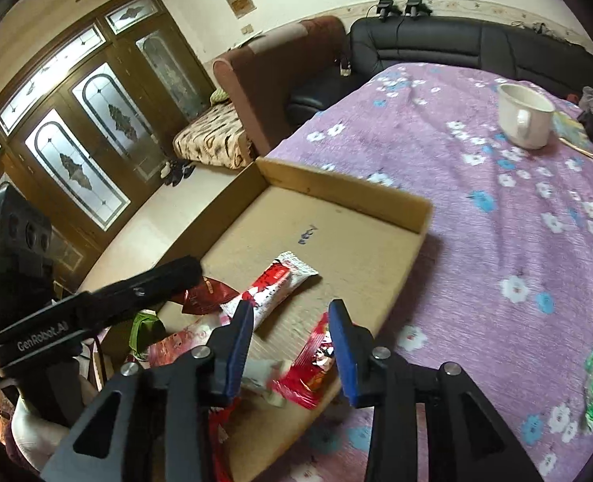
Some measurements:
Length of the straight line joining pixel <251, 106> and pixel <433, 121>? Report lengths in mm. 1053
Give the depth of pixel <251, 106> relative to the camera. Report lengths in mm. 1088
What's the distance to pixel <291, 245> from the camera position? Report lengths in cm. 22
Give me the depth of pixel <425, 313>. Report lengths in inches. 6
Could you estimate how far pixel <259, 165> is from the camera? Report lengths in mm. 272
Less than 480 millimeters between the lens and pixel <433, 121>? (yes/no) Yes.
